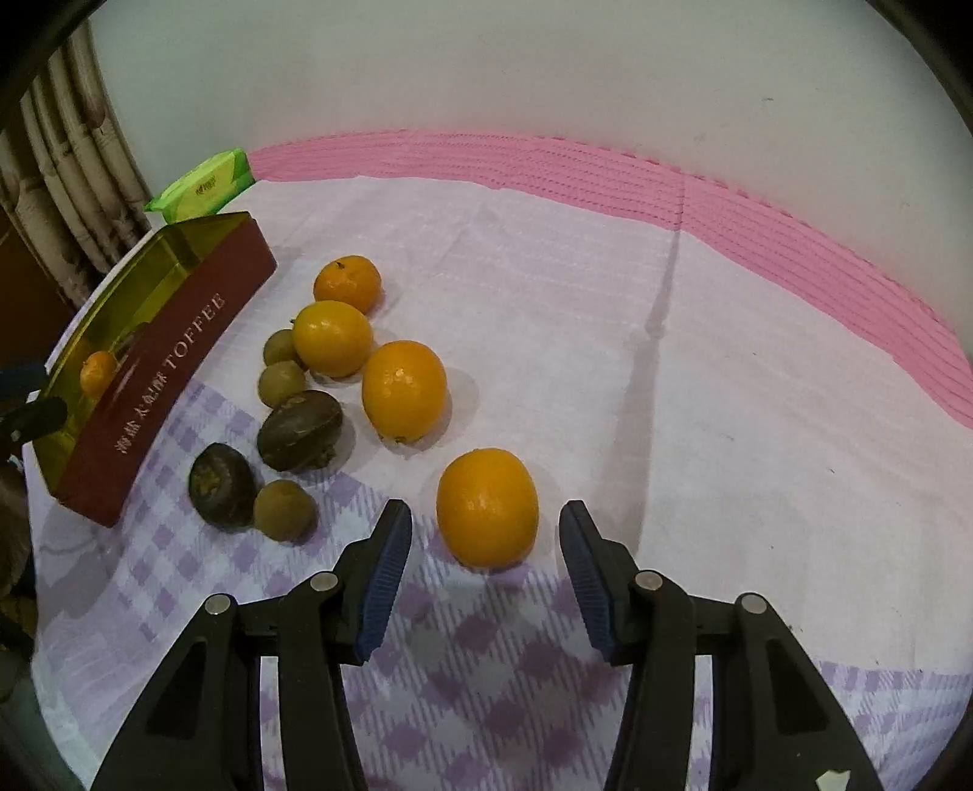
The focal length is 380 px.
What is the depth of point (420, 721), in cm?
9.9
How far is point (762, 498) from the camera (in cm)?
13.0
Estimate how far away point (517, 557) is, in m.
0.117
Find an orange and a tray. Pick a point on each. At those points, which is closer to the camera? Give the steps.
Orange: pixel (486, 504), depth ≈ 11.2 cm
Tray: pixel (165, 371), depth ≈ 16.7 cm
Comparison: 11.2 < 16.7
Closer to the camera: orange
